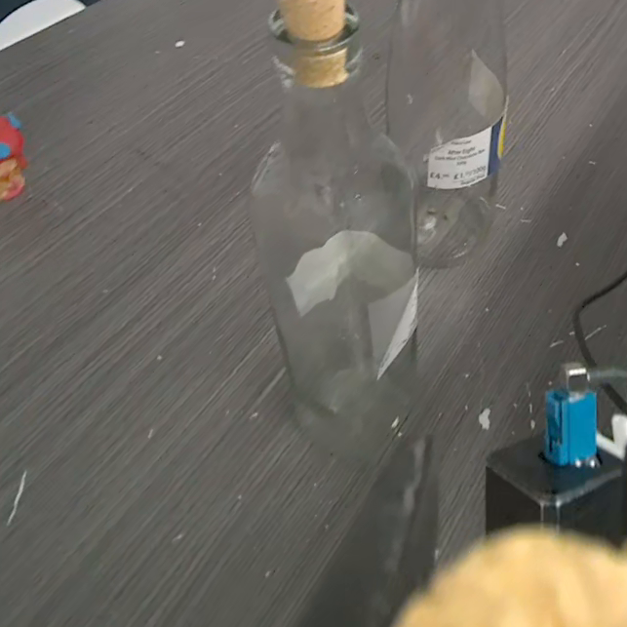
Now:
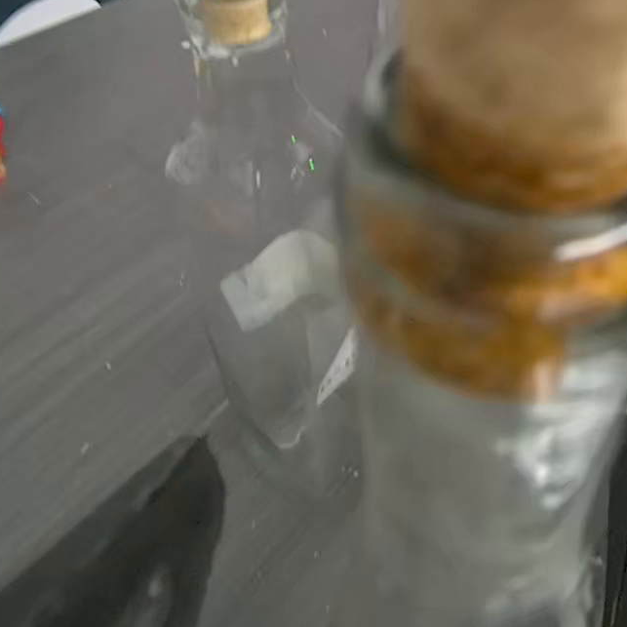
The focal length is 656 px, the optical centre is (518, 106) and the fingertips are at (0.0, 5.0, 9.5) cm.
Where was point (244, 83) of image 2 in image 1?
[321, 117]
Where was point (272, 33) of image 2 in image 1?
[348, 78]
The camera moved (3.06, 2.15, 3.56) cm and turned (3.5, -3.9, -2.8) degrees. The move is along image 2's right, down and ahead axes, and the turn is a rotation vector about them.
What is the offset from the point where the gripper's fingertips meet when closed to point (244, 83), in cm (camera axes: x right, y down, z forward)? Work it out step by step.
In image 1: (321, 117)
Lens distortion: small
Corrected for the turn = (321, 117) rotated by (-3.5, 3.9, 2.8) degrees = (367, 148)
Disparity in x = 367 - 244 = 123 px
Pixels from centre = 367 - 518 = -151 px
Depth = (focal length · move right - pixels from centre · move ahead) / disparity = (656 · 3.06 - (-151) · 3.56) / 123 = (2007.36 - (-537.56)) / 123 = 2544.92 / 123 = 20.7 cm
Right of the camera = (x - centre x) · depth / focal length = (244 - 518) · 20.7 / 656 = -8.6 cm
Down from the camera = (y - centre y) · depth / focal length = (83 - 106) · 20.7 / 656 = -0.7 cm
From the fingertips = (right, down, depth) - fingertips = (-8.6, -0.7, 20.7) - (0.0, 5.0, 9.5) = (-8.6, -5.7, 11.2) cm
Between the fingers? no
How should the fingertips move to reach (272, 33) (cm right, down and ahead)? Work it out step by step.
In image 1: (348, 78)
Lens distortion: small
Corrected for the turn = (348, 78) rotated by (-3.5, 3.9, 2.8) degrees = (396, 111)
Disparity in x = 396 - 272 = 124 px
Pixels from centre = 396 - 518 = -122 px
Depth = (focal length · move right - pixels from centre · move ahead) / disparity = (656 · 3.06 - (-122) · 3.56) / 124 = (2007.36 - (-434.32)) / 124 = 2441.68 / 124 = 19.7 cm
Right of the camera = (x - centre x) · depth / focal length = (272 - 518) · 19.7 / 656 = -7.4 cm
Down from the camera = (y - centre y) · depth / focal length = (33 - 106) · 19.7 / 656 = -2.2 cm
From the fingertips = (right, down, depth) - fingertips = (-7.4, -2.2, 19.7) - (0.0, 5.0, 9.5) = (-7.4, -7.2, 10.2) cm
Between the fingers? no
